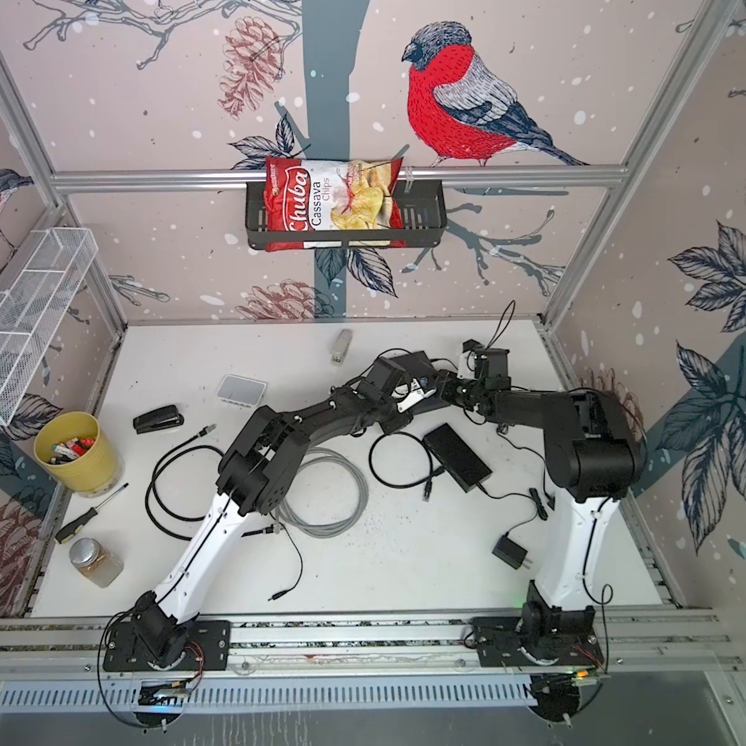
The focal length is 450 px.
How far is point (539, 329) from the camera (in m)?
1.255
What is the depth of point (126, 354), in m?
1.180
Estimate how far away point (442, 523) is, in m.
0.887
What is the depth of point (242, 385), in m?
1.087
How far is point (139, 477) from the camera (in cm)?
94.0
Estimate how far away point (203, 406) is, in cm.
106.0
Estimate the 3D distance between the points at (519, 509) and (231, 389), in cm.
66.6
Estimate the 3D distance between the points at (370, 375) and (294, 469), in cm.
29.3
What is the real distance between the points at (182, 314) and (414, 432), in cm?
70.7
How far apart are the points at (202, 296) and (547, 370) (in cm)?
91.3
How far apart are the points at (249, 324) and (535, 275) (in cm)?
77.3
